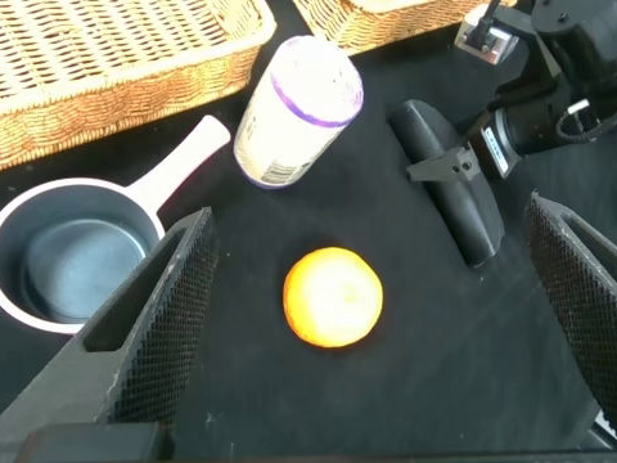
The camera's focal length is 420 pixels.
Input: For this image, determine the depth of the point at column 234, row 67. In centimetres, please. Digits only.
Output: 32.8
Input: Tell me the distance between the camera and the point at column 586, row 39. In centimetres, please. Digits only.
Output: 24.5
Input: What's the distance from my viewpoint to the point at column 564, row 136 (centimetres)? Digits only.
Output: 30.4
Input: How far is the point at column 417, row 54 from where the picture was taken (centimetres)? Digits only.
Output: 46.7
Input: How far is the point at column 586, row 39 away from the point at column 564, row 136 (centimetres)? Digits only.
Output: 7.9
